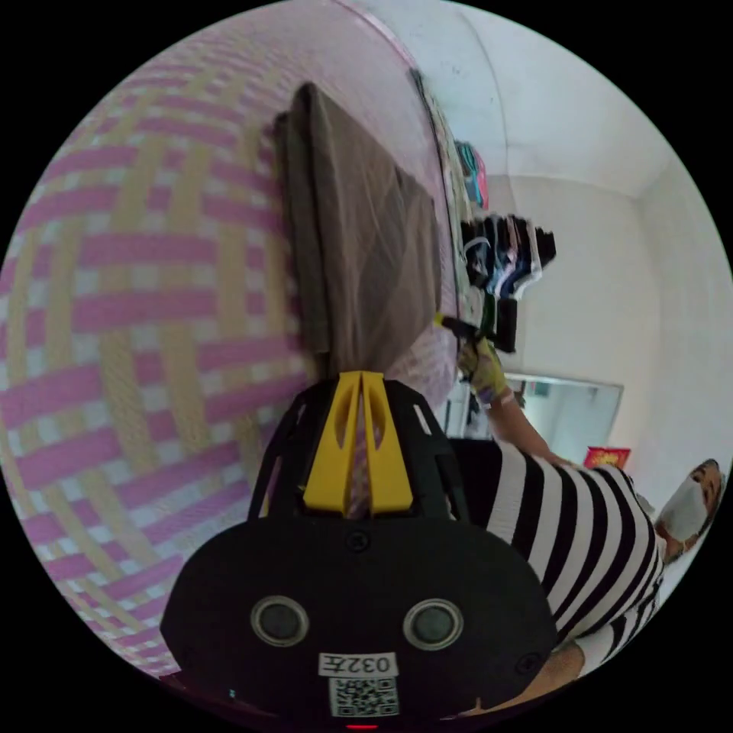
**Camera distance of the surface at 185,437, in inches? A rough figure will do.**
Roughly 3 in.

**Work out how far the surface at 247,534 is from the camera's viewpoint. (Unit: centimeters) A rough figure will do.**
Around 4 cm.

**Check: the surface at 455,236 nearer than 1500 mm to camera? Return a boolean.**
true

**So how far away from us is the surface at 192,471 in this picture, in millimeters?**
I'd say 74 mm.

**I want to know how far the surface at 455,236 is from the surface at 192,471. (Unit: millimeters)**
Estimated: 934 mm.

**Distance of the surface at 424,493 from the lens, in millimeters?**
Approximately 63 mm.

